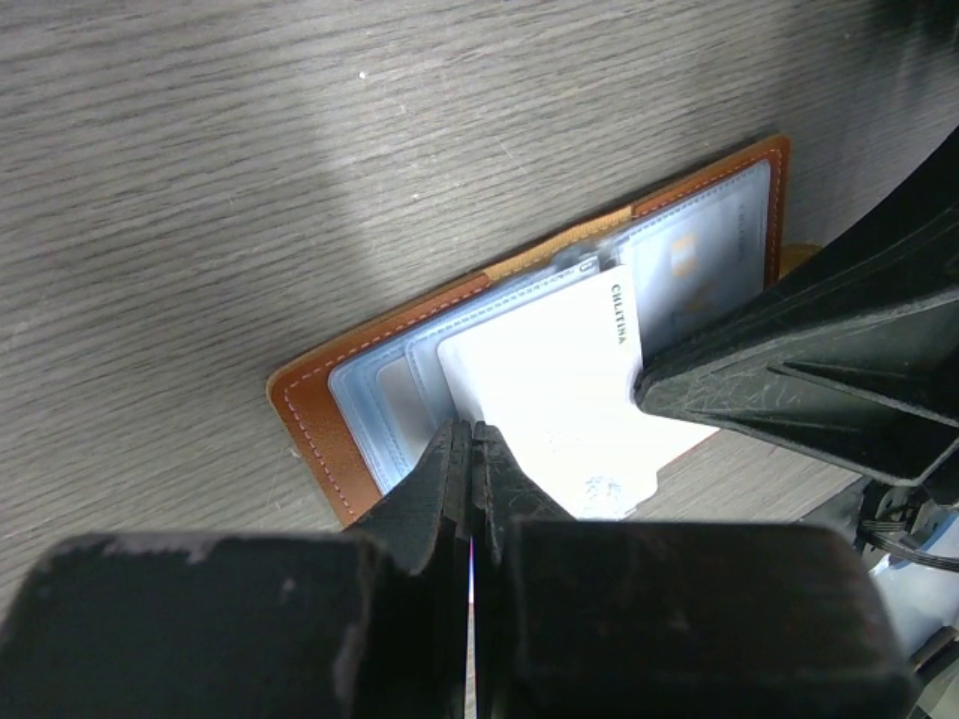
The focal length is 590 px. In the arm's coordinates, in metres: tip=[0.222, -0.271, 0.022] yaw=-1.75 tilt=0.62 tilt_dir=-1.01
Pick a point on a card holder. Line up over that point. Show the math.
Card holder: at (301, 396)
Spot straight below the gripper: (447, 413)
Gap right in the picture: about -0.038 m
Gap up in the picture: about 0.019 m
Picture right, in the arm's axes = (cos(yaw), sin(yaw)) = (cos(-1.75), sin(-1.75)) = (-0.178, -0.984)
Picture up, in the arm's axes = (-sin(yaw), cos(yaw)) = (0.984, -0.178)
Move = gap right * picture right + gap up * picture up = -0.038 * (-0.178, -0.984) + 0.019 * (0.984, -0.178) = (0.025, 0.034) m
Target = tip + move = (0.222, -0.271) + (0.025, 0.034) = (0.247, -0.237) m
Length of the move = sqrt(0.025^2 + 0.034^2) = 0.042 m
Lined up already (within 0.02 m)? 0.042 >= 0.02, so no
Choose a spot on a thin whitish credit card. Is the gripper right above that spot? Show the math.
Thin whitish credit card: at (547, 370)
Spot straight below the gripper: (447, 413)
Gap right in the picture: about 0.024 m
Gap up in the picture: about 0.013 m
Picture right, in the arm's axes = (cos(yaw), sin(yaw)) = (cos(-1.75), sin(-1.75)) = (-0.178, -0.984)
Picture up, in the arm's axes = (-sin(yaw), cos(yaw)) = (0.984, -0.178)
Move = gap right * picture right + gap up * picture up = 0.024 * (-0.178, -0.984) + 0.013 * (0.984, -0.178) = (0.009, -0.026) m
Target = tip + move = (0.222, -0.271) + (0.009, -0.026) = (0.231, -0.297) m
Length of the move = sqrt(0.009^2 + (-0.026)^2) = 0.028 m
Lined up (within 0.02 m)? 0.028 >= 0.02, so no
